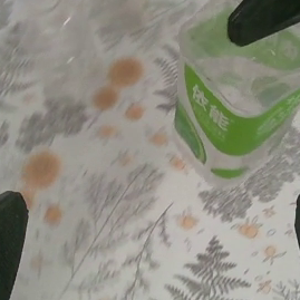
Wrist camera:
From this vantage point, how far off is the green bottle @ (249,108) (inches)? Round it.
8in.
From this vantage point, how far off is pixel (99,177) (inches)? Round it.
18in.
From this vantage point, how far off is pixel (193,201) (inches)? Round it.
17in.
From this vantage point, how far off is pixel (276,162) (inches)? Round it.
17in.
From this vantage point, how far off is pixel (171,9) (inches)? Round it.
21in.
From this vantage point, how far off is pixel (169,127) (inches)? Round it.
18in.
What's the distance from my viewpoint to pixel (138,254) (inches)? Round it.
16in.
I'd like the distance from the camera to pixel (139,160). Give it in inches. Round it.
18in.
